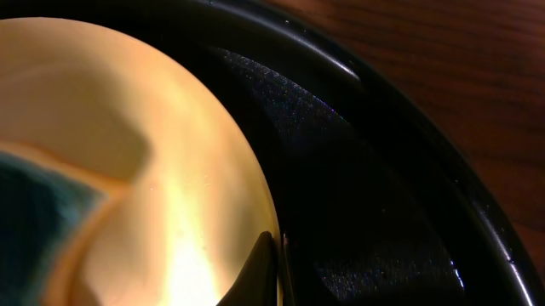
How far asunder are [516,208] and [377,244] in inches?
2.37

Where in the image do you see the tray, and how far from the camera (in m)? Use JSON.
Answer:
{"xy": [366, 195], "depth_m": 0.114}

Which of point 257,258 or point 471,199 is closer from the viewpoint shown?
point 257,258

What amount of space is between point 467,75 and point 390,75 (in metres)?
0.03

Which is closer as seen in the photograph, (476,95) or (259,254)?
(259,254)

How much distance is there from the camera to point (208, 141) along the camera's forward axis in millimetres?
109

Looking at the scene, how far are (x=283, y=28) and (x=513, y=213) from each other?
121 millimetres

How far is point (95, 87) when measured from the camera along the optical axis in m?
0.11

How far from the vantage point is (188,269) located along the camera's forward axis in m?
0.10

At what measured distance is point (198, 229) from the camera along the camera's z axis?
0.348 ft

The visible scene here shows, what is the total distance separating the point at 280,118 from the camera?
11.8 cm

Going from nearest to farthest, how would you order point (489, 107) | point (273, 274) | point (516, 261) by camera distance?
point (273, 274)
point (516, 261)
point (489, 107)

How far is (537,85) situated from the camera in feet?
0.38

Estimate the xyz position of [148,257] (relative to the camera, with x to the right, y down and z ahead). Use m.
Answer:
(-0.048, 0.041, 0.108)

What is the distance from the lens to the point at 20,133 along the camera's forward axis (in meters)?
0.11

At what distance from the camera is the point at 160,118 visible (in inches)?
4.28

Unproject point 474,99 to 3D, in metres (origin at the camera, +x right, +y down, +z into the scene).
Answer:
(0.088, -0.023, 0.118)
